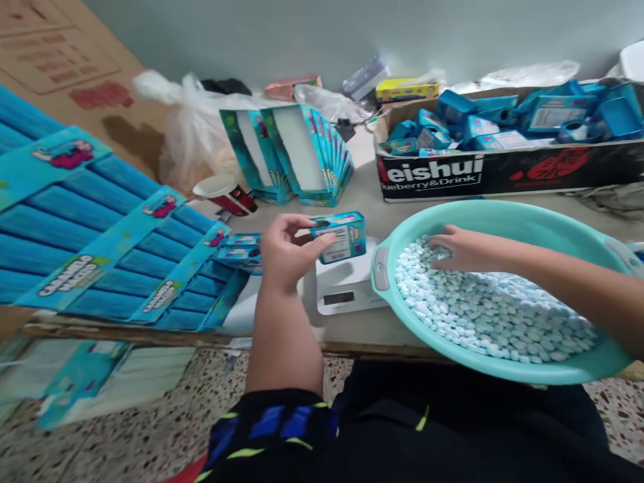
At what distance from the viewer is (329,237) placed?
0.940ft

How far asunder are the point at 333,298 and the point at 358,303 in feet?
0.152

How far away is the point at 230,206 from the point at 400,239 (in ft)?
1.500

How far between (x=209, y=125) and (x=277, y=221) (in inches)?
21.92

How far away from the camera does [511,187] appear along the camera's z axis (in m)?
0.356

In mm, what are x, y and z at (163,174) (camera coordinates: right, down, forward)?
(-456, -267, 771)

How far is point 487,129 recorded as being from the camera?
374mm

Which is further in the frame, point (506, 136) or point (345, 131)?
point (345, 131)

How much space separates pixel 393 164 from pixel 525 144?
0.234m

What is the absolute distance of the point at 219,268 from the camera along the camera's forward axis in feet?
1.463

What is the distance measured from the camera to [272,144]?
49.3 cm

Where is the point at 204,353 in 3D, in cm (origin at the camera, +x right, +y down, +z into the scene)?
(-57.3, 74.8, 127.6)

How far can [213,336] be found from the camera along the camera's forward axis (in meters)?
0.439

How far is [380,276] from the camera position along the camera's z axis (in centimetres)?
27.7

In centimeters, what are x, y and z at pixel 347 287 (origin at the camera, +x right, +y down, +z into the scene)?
(4.5, 10.8, 37.8)

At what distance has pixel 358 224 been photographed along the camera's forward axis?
0.983 feet

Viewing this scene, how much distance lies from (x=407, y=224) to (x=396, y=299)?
0.149 meters

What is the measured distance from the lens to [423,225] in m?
0.327

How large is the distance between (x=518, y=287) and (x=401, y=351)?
0.677 feet
